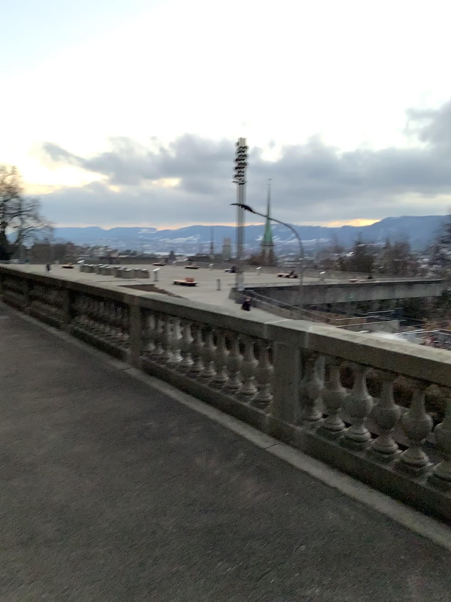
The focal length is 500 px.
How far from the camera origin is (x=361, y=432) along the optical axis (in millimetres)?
3777

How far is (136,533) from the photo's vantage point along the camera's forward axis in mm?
3010

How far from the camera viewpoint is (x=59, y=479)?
365 cm

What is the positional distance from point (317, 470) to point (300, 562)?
1.22 meters

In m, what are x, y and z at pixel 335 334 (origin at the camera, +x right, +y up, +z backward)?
(0.89, -0.32, -4.00)

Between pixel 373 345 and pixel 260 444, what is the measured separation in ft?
4.92

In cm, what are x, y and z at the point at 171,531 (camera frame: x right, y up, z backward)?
(-32, -145, -306)

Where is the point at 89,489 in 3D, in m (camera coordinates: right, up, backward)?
(-0.95, -1.37, -3.53)

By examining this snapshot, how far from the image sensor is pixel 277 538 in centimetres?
304

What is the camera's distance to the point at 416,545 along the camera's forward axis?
3033 millimetres

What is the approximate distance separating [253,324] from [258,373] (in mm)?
492

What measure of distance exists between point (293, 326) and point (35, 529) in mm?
2437

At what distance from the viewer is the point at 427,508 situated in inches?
131

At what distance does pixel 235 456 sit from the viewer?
4215mm

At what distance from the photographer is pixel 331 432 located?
162 inches

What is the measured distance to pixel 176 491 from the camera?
3.57 meters
